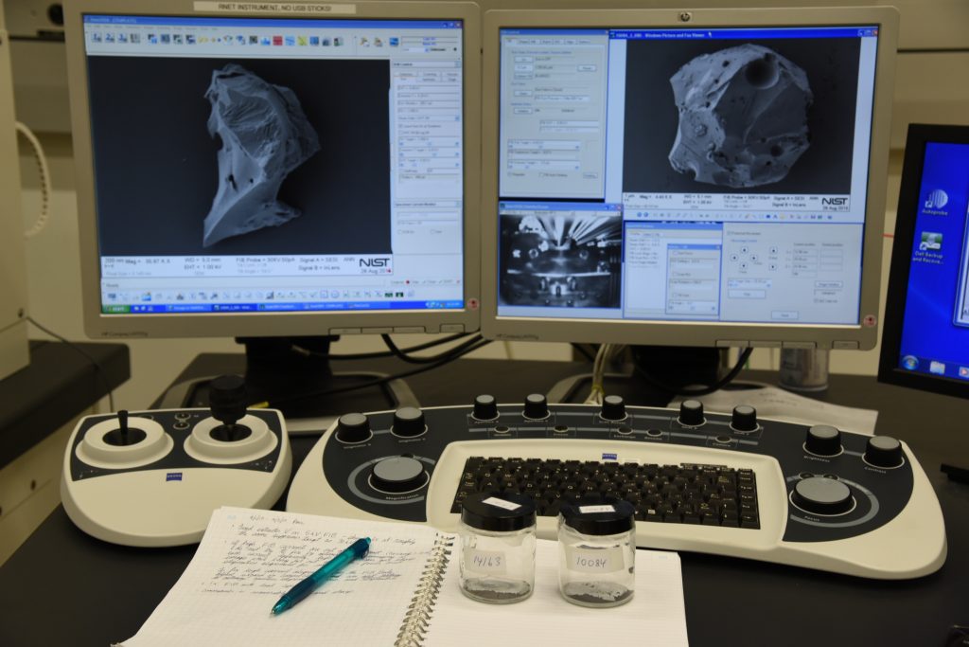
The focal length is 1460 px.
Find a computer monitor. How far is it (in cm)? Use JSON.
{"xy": [685, 176], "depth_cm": 142.3}
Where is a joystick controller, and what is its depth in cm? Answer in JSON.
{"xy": [173, 469], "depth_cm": 129.1}
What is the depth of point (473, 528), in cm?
115.2
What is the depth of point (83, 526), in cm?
124.0
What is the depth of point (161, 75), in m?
1.411
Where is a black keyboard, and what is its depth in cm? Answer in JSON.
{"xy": [622, 482], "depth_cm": 127.1}
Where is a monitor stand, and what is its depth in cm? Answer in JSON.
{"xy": [299, 379], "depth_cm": 158.7}
